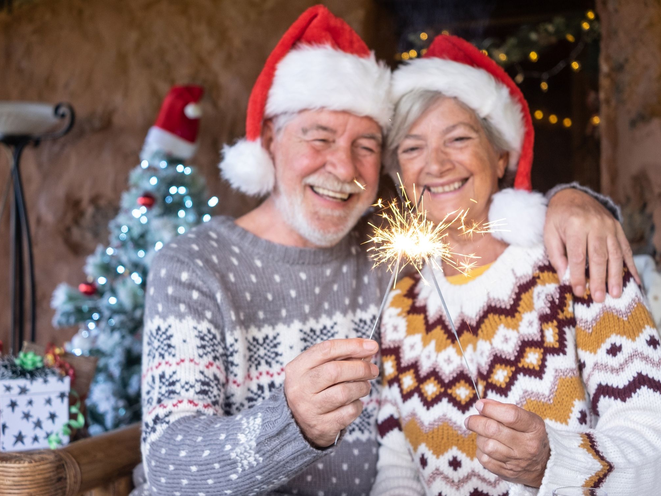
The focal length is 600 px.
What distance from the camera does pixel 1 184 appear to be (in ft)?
11.5

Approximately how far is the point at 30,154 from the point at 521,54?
293 cm

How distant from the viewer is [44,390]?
170 centimetres

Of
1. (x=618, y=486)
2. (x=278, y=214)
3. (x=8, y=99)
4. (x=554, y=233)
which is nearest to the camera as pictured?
(x=618, y=486)

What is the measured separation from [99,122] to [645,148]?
2769mm

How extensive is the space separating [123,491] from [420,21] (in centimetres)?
292

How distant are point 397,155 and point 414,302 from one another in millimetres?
413

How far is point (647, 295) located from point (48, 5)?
3.44 metres

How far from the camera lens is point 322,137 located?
5.40ft

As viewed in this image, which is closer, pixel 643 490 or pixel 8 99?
pixel 643 490

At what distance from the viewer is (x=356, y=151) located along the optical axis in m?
1.68

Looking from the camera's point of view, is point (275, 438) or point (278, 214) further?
point (278, 214)

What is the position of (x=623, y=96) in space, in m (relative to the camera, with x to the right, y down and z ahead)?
(1.20, -0.62, 2.44)

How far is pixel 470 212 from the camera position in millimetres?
1533

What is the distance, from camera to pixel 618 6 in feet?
8.08

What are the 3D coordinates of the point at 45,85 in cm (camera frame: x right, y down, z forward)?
(-166, -94, 347)

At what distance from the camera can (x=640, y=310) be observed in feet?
4.13

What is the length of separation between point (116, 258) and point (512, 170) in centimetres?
176

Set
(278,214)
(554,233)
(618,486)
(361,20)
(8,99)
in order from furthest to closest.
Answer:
(8,99) > (361,20) > (278,214) > (554,233) > (618,486)

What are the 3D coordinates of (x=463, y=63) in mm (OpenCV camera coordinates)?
(365, -505, 1643)

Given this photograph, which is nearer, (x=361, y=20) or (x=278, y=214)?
(x=278, y=214)

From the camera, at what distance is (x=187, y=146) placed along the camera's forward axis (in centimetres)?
280

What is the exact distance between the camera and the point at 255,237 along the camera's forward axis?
67.6 inches
